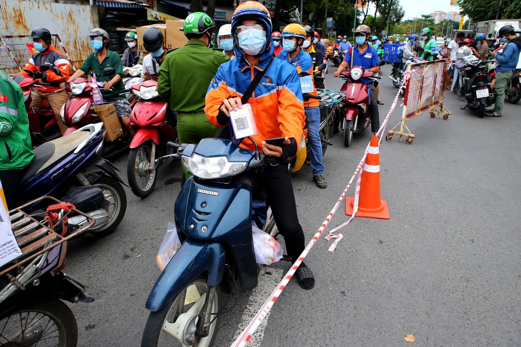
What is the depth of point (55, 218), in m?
1.972
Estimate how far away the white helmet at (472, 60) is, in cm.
835.2
